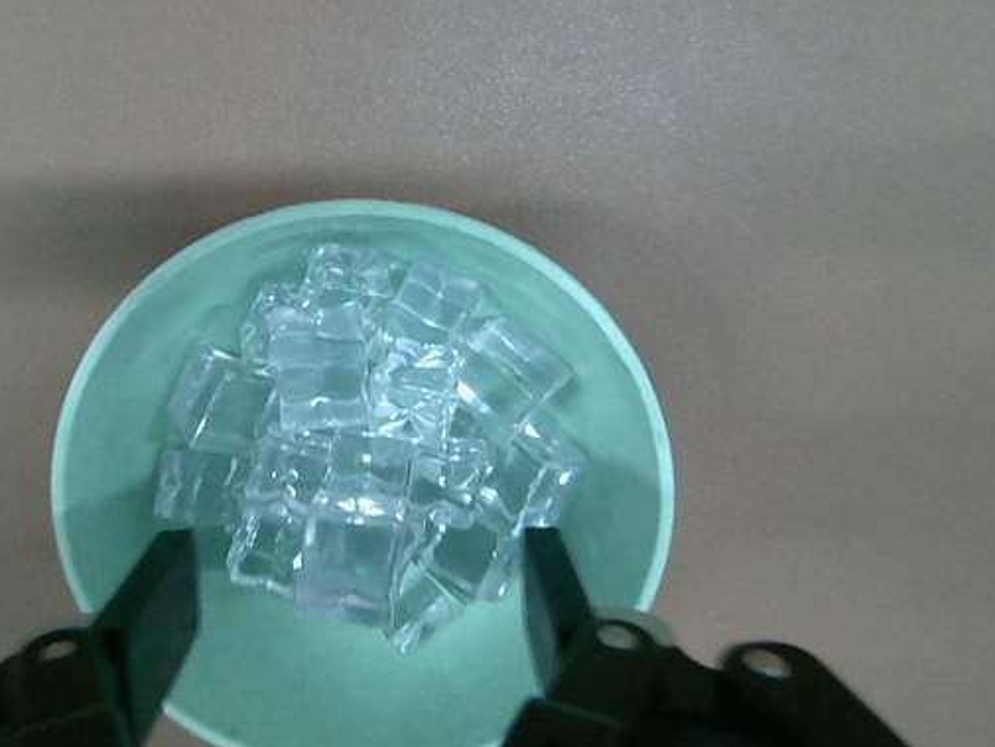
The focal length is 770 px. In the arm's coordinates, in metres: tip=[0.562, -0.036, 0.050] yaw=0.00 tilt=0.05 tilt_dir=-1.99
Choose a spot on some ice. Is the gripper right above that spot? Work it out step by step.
Ice: pixel (196, 495)
Going straight down, the gripper lands at: (366, 500)
Gap right in the picture ≈ -0.043 m
Gap up in the picture ≈ 0.002 m
Picture right, in the arm's axes = (cos(yaw), sin(yaw)) = (cos(0.00), sin(0.00)) = (1.000, 0.000)
Picture up, in the arm's axes = (-sin(yaw), cos(yaw)) = (0.000, 1.000)
Move = gap right × picture right + gap up × picture up = -0.043 × (1.000, 0.000) + 0.002 × (0.000, 1.000) = (-0.043, 0.002) m
New position = tip + move = (0.562, -0.036) + (-0.043, 0.002) = (0.519, -0.034) m
Length of the move = √((-0.043)² + 0.002²) = 0.043 m
Lined up (within 0.02 m)? 0.043 ≥ 0.02, so no
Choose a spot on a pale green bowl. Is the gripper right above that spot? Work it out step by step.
Pale green bowl: pixel (274, 682)
Going straight down, the gripper lands at: (366, 500)
Gap right in the picture ≈ -0.023 m
Gap up in the picture ≈ -0.044 m
Picture right, in the arm's axes = (cos(yaw), sin(yaw)) = (cos(0.00), sin(0.00)) = (1.000, 0.000)
Picture up, in the arm's axes = (-sin(yaw), cos(yaw)) = (0.000, 1.000)
Move = gap right × picture right + gap up × picture up = -0.023 × (1.000, 0.000) + (-0.044) × (0.000, 1.000) = (-0.023, -0.044) m
New position = tip + move = (0.562, -0.036) + (-0.023, -0.044) = (0.539, -0.080) m
Length of the move = √((-0.023)² + (-0.044)²) = 0.050 m
Lined up (within 0.02 m)? 0.050 ≥ 0.02, so no
